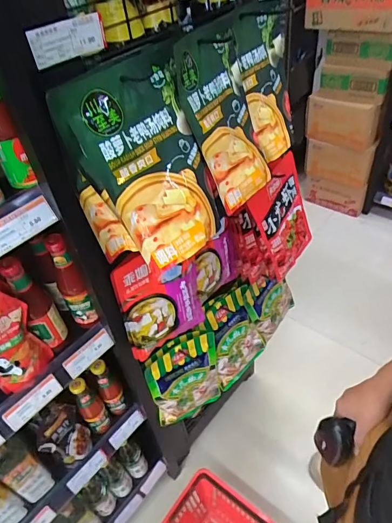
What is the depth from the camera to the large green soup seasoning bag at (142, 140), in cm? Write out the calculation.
Edge pixels: (107, 62), (166, 268)
Real size parallel to the image plane ≈ 28.8 cm
Size in pixels = sqrt((166 - 107)^2 + (268 - 62)^2) = 214 px
Focal length ≈ 380 px
Distance from the camera = focal length * real size / size in pixels = 380 * 28.8 / 214 = 51.1 cm
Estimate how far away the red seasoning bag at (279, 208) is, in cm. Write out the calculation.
Edge pixels: (291, 151), (278, 280)
Real size parallel to the image plane ≈ 29.1 cm
Size in pixels = sqrt((291 - 278)^2 + (280 - 151)^2) = 130 px
Distance from the camera = focal length * real size / size in pixels = 380 * 29.1 / 130 = 85.1 cm
